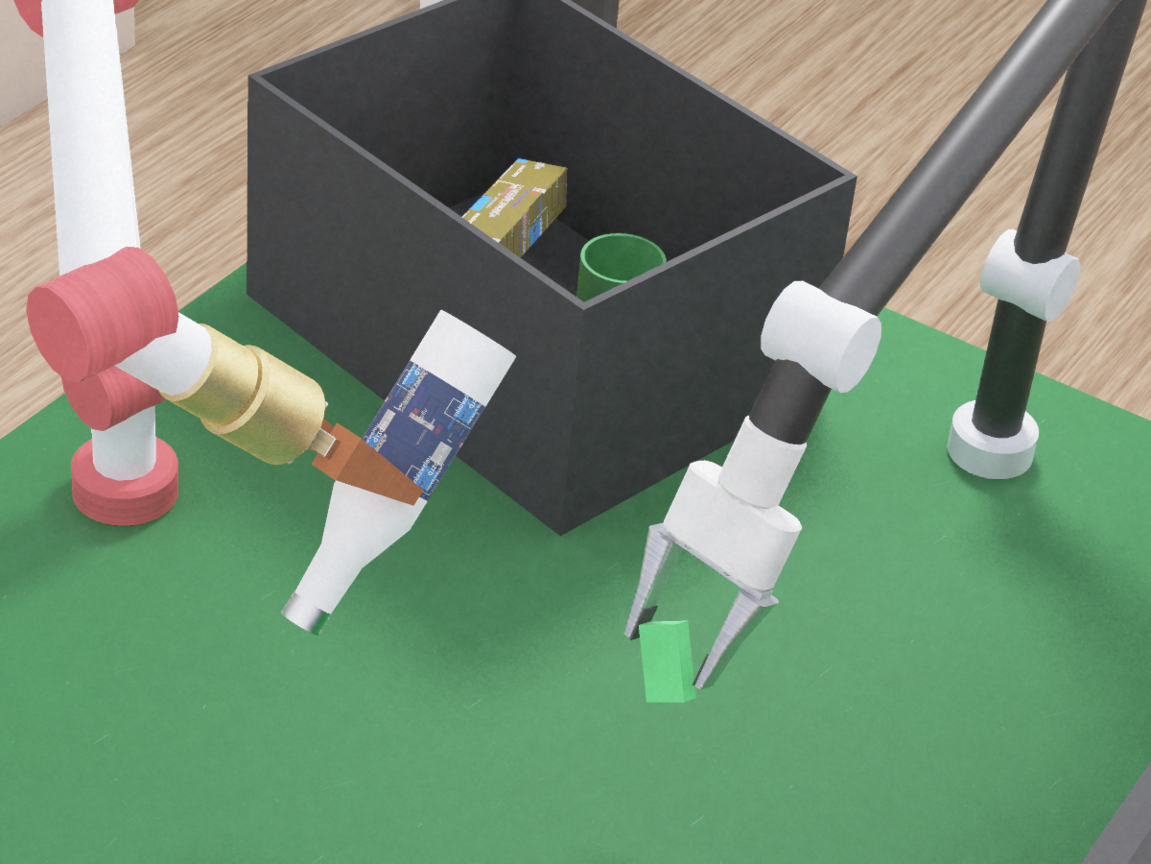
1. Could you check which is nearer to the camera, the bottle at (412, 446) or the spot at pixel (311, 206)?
bottle at (412, 446)
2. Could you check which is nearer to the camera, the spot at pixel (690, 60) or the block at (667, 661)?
block at (667, 661)
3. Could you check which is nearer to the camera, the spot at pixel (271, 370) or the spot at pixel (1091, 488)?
spot at pixel (271, 370)
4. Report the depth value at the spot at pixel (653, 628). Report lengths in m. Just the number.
1.84
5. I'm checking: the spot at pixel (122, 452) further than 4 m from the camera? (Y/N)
N
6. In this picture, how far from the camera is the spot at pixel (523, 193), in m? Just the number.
2.29
